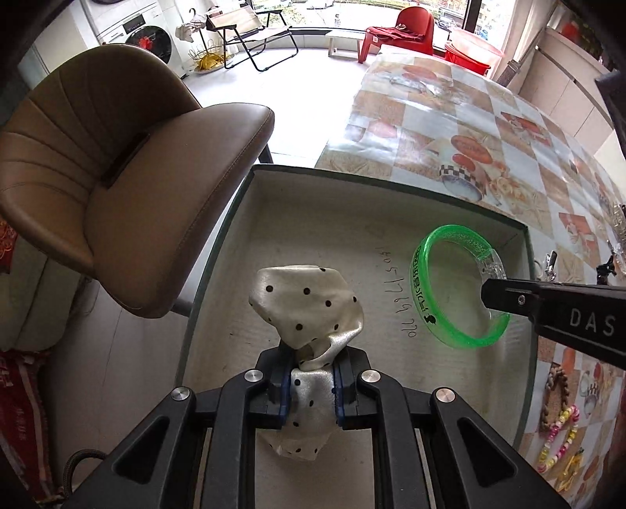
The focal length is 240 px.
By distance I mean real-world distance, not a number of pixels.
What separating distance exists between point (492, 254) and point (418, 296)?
0.216 ft

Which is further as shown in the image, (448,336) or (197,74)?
(197,74)

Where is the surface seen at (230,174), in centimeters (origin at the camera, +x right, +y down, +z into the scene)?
(-14.8, -16.2, 38.1)

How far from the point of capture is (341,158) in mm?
198

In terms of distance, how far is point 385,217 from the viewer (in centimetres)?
16.4

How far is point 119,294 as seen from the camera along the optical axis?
1.003 ft

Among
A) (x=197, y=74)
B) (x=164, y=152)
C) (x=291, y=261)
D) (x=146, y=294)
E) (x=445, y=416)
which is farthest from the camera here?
(x=197, y=74)

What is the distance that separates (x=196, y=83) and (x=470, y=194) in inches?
83.30

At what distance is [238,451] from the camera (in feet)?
0.148

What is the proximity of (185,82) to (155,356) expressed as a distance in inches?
82.68

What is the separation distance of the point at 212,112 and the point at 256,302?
549mm

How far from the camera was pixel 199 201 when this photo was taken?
13.75 inches

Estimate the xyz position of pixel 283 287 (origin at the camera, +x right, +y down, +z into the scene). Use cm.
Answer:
(-1.2, 0.7, 8.7)

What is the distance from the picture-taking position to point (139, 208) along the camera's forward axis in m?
0.351

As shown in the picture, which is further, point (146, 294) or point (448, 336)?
point (146, 294)

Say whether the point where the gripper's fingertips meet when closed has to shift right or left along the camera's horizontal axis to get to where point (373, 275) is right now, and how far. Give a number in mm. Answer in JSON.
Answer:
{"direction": "right", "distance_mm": 38}

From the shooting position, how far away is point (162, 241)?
1.066ft

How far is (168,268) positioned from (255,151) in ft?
0.884

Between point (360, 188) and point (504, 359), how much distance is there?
16.5 cm

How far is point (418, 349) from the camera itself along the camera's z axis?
0.137 metres

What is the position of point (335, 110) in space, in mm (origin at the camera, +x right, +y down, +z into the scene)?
(104, -811, 1057)

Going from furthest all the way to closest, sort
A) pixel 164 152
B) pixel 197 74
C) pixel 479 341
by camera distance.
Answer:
pixel 197 74 > pixel 164 152 > pixel 479 341

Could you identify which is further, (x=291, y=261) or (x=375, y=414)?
(x=291, y=261)

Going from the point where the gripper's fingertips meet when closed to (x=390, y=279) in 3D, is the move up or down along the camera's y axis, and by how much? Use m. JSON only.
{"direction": "up", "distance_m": 0.027}

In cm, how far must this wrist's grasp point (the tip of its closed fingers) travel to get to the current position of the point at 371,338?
3.7

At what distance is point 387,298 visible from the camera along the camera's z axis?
14.9 cm

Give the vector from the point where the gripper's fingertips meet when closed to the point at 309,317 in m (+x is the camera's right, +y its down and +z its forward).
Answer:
(-0.002, -0.016, -0.043)
